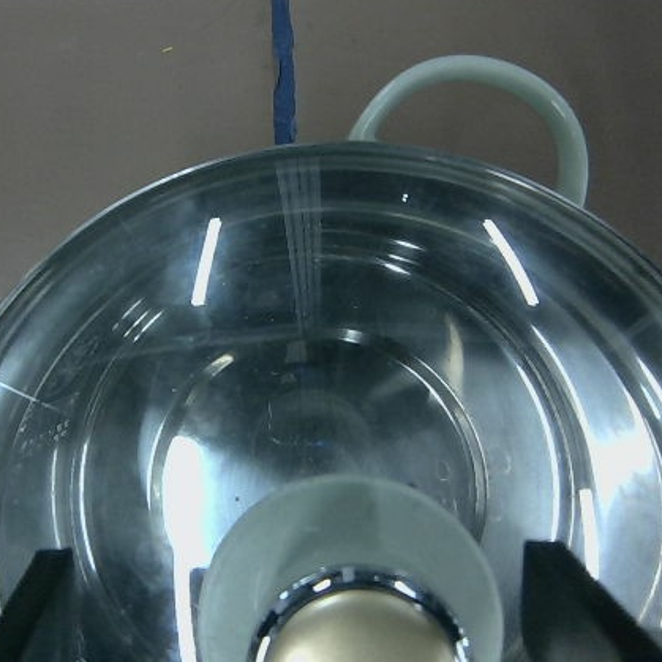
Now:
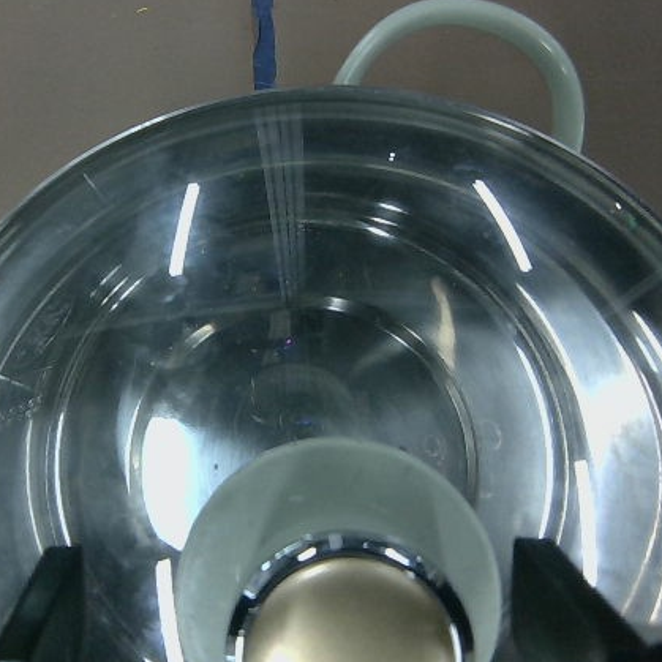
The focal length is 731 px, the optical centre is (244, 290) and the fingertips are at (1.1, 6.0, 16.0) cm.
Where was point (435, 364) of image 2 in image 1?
[446, 393]
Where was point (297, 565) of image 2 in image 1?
[312, 595]
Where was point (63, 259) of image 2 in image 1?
[95, 297]
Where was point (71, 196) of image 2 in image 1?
[105, 240]
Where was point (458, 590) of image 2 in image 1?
[462, 621]
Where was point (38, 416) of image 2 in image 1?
[65, 440]
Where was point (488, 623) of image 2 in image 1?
[490, 652]
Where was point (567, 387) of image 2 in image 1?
[574, 420]
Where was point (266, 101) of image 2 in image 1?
[287, 155]
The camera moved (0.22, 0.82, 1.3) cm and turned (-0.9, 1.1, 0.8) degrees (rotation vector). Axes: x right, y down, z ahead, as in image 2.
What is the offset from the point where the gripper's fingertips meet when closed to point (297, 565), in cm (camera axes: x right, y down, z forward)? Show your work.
Match in image 1: (312, 595)
Lens distortion: small, but the point shifts too little to triangulate reliably
Estimated depth ~ 13.6 cm
Right of the camera = (x - centre x) * depth / focal length = (297 - 244) * 13.6 / 731 = 1.0 cm
Down from the camera = (y - centre y) * depth / focal length = (565 - 290) * 13.6 / 731 = 5.1 cm
From the fingertips = (right, down, depth) - fingertips = (1.0, 5.1, 13.6) - (1.1, 6.0, 16.0) = (-0.1, -0.9, -2.4) cm
Between the fingers? maybe
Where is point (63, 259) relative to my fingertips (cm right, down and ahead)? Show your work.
Match in image 1: (95, 297)
Lens distortion: small
Corrected for the turn = (95, 297) rotated by (0.9, -1.1, -0.8) degrees = (80, 288)
Disparity in y = 288 - 259 = 29 px
Pixels from centre = 288 - 290 = -2 px
Depth = (focal length * move down - pixels from centre * move ahead) / disparity = (731 * 0.82 - (-2) * 1.3) / 29 = (599.42 - (-2.6)) / 29 = 602.02 / 29 = 20.8 cm
Right of the camera = (x - centre x) * depth / focal length = (63 - 244) * 20.8 / 731 = -5.2 cm
Down from the camera = (y - centre y) * depth / focal length = (259 - 290) * 20.8 / 731 = -0.9 cm
From the fingertips = (right, down, depth) - fingertips = (-5.2, -0.9, 20.8) - (1.1, 6.0, 16.0) = (-6.3, -6.9, 4.8) cm
Between the fingers? no
